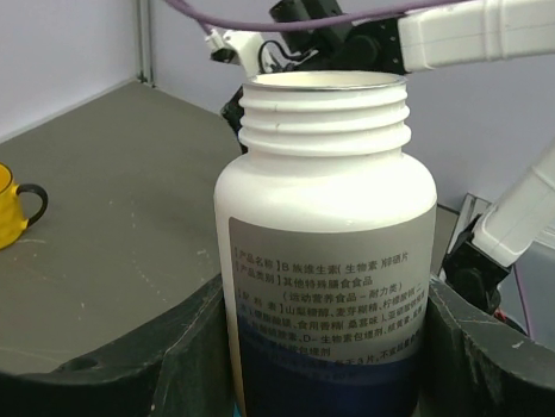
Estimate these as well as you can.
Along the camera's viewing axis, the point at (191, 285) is 613 millimetres out.
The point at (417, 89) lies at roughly 789 millimetres from the camera.
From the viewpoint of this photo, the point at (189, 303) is 111 millimetres away.
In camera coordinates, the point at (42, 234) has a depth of 648 millimetres.
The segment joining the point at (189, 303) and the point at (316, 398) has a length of 36 millimetres.
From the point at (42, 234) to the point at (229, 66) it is 493 millimetres.
